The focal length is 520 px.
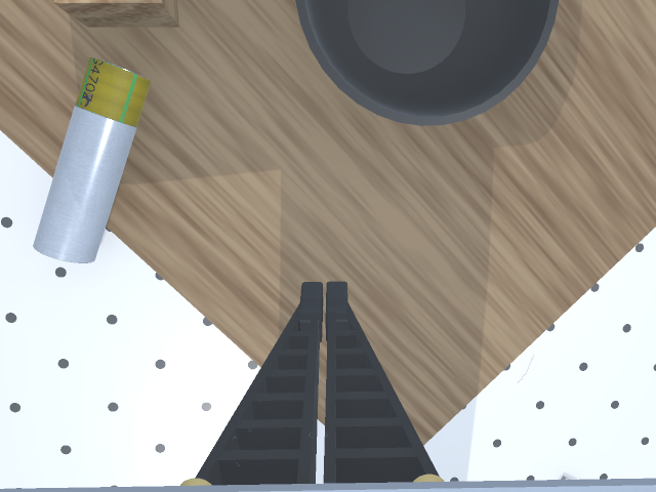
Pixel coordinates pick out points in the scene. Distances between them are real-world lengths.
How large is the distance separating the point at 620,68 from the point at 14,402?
284mm

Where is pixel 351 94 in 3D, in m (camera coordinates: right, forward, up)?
(0.008, 0.172, 0.050)

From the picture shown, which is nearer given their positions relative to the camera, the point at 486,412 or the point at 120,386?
the point at 120,386

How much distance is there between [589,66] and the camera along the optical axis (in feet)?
0.699

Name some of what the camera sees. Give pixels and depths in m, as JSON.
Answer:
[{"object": "battery", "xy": [91, 162], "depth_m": 0.180}, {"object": "bowl", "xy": [427, 52], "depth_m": 0.201}]

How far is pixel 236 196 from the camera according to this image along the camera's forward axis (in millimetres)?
207

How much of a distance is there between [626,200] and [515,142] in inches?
2.30

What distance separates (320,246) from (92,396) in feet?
0.366

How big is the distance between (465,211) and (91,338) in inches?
6.37

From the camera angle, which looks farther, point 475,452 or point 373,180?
point 475,452

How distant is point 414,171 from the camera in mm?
213

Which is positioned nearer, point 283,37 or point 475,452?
point 283,37

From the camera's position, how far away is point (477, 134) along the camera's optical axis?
21.3 centimetres

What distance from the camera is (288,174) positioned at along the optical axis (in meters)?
0.208

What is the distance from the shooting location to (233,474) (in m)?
0.094

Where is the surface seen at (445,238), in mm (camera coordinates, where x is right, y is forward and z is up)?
(50, 219, 3)

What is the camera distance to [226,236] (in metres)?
0.209

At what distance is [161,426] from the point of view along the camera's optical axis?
220mm
